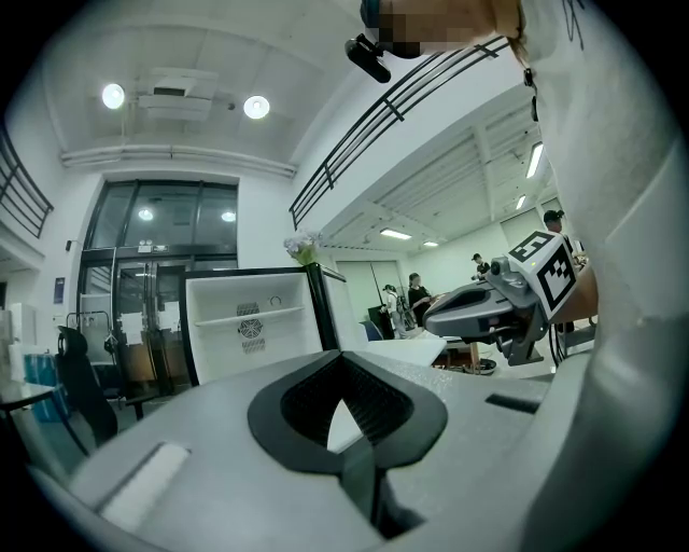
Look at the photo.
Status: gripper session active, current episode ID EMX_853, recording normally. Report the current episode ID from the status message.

The current episode ID is EMX_853.

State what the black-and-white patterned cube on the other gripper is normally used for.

Its markers are normally used by cameras to track the gripper's position and orientation.

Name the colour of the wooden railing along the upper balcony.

The balcony railing is black, and it looks like metal rather than wood.

camera to the spot at (x=220, y=321) distance pls

roughly 0.41 m

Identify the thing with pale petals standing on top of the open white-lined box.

A bunch of flowers

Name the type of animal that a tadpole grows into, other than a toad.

A tadpole can grow into a frog.

